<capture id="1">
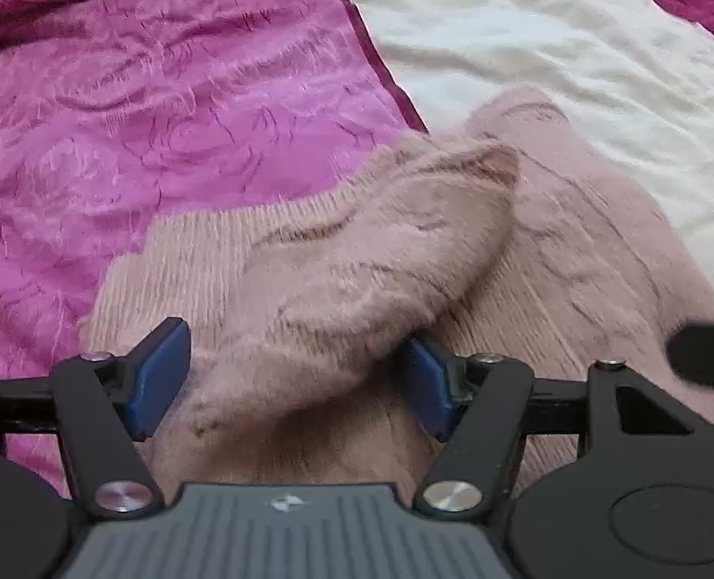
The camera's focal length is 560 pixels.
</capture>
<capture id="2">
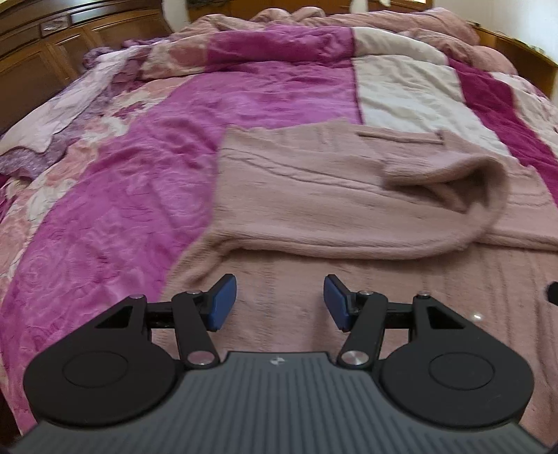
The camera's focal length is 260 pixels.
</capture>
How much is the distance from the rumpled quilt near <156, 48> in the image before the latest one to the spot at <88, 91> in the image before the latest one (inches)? 2.7 inches.
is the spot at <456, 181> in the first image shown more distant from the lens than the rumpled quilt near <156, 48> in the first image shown Nope.
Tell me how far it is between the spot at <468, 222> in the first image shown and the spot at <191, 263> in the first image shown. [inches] 4.3 inches.
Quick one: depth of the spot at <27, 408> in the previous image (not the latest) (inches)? 3.4 inches.
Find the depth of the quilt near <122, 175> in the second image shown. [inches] 11.5 inches.
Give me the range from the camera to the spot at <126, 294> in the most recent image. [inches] 6.7 inches.
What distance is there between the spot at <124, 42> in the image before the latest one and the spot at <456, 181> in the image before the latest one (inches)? 14.2 inches.
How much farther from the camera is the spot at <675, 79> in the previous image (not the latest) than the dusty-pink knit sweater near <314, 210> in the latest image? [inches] 4.0 inches.
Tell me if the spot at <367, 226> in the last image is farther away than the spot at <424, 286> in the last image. Yep.
